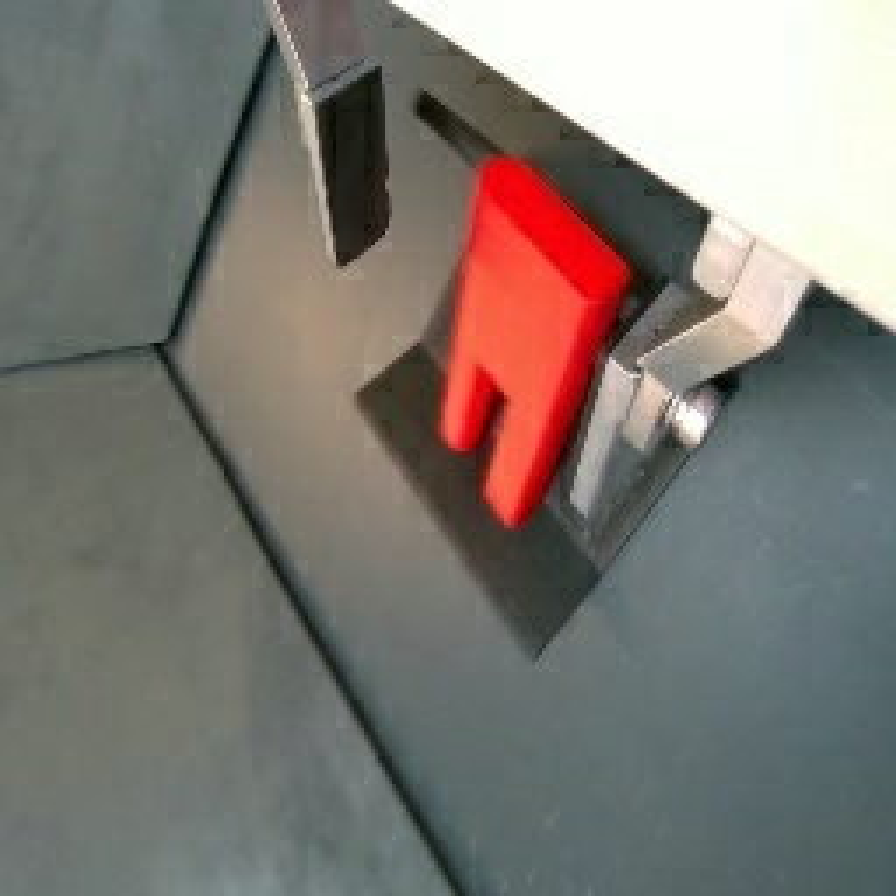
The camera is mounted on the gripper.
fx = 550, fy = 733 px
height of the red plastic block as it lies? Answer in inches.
The red plastic block stands 3.2 inches high.
